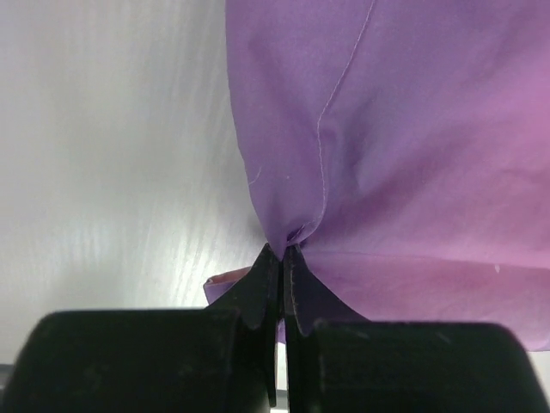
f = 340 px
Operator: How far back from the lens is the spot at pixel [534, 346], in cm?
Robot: 20 centimeters or so.
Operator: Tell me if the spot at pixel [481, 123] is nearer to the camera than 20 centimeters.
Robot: yes
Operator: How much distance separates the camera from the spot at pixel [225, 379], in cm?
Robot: The camera is 3 centimeters from the spot at pixel [225, 379].
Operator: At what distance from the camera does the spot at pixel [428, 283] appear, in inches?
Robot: 7 inches from the camera.
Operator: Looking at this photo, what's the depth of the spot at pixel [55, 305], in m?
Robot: About 0.20 meters.
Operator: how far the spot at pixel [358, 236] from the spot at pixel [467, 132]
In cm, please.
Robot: Around 7 centimeters, point to point.
